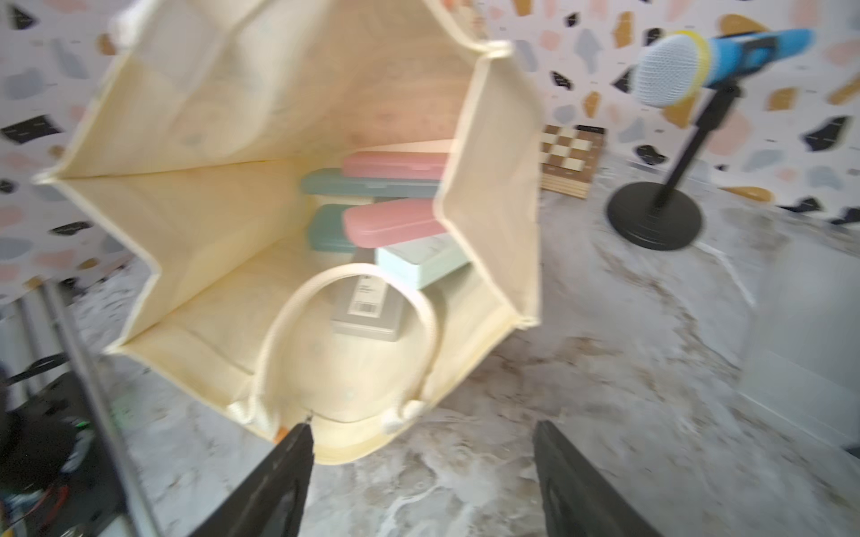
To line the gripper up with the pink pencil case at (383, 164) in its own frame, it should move 2.0in left and 1.2in up.
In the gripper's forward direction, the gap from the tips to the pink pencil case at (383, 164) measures 11.9in.
